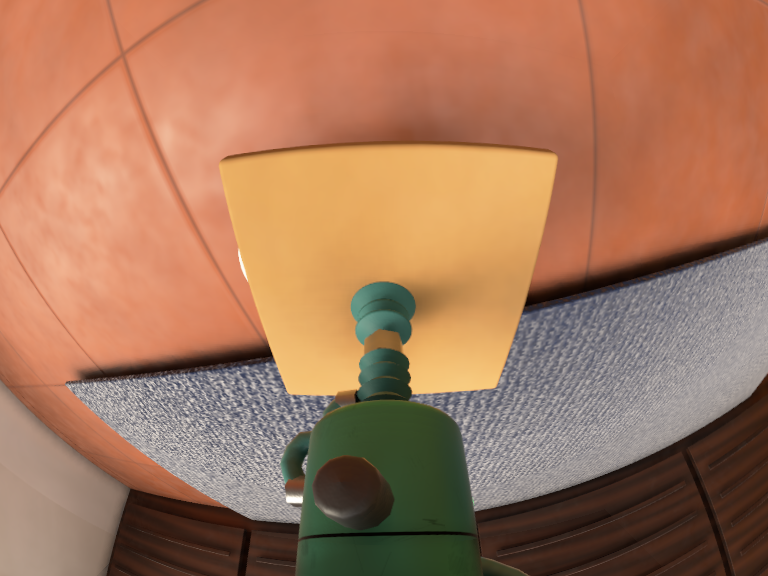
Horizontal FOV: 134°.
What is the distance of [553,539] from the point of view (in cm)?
46.5

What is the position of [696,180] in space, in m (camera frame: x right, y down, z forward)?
(0.282, -0.097, 0.187)

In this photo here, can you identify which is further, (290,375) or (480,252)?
(290,375)

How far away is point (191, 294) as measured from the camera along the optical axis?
0.834ft

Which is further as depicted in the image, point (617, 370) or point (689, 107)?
point (617, 370)

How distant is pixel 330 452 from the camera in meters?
0.062

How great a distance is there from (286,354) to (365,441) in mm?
89

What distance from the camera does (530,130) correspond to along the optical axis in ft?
0.591

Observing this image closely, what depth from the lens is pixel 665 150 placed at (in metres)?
0.177

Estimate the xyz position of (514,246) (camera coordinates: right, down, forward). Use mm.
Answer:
(46, -15, 109)

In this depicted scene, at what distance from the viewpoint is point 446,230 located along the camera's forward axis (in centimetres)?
10.5

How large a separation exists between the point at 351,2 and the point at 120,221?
239 millimetres

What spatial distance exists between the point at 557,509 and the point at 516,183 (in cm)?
73.8

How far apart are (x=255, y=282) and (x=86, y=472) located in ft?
3.940

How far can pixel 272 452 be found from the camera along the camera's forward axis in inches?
14.79

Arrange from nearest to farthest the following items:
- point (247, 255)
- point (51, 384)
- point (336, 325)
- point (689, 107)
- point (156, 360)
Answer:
point (247, 255), point (336, 325), point (689, 107), point (156, 360), point (51, 384)

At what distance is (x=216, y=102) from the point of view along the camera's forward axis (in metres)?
0.165

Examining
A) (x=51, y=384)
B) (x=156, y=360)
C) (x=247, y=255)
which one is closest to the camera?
(x=247, y=255)

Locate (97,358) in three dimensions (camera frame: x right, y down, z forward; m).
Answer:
(-0.388, 0.096, 0.316)

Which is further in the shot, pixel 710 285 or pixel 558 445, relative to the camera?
pixel 558 445

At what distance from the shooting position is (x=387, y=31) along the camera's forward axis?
0.146m

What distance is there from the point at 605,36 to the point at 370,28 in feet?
0.507

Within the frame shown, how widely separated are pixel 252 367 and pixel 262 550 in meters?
0.675
